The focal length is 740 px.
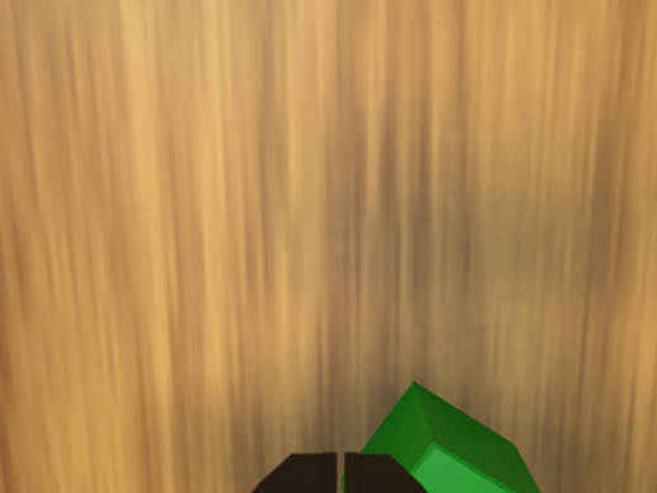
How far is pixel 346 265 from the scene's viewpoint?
20.1 cm

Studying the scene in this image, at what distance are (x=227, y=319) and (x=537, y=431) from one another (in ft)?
0.31

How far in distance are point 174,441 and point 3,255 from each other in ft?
0.23

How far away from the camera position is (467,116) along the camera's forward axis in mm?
192

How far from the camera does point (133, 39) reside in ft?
0.61

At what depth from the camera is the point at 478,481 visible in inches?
6.93

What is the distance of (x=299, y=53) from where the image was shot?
18.7 cm

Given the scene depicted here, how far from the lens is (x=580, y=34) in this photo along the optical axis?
0.19 metres

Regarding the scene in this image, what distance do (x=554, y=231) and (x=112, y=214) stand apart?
0.12 metres

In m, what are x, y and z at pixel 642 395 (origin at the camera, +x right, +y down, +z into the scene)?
(0.091, 0.043, 0.212)

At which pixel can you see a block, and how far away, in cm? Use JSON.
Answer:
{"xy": [463, 472], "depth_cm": 17.5}

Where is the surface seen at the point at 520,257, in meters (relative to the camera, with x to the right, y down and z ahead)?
(0.052, 0.003, 0.201)

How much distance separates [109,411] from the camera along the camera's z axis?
0.21m

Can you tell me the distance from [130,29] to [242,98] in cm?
3.2

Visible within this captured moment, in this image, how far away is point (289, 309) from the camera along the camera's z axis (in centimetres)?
20.3
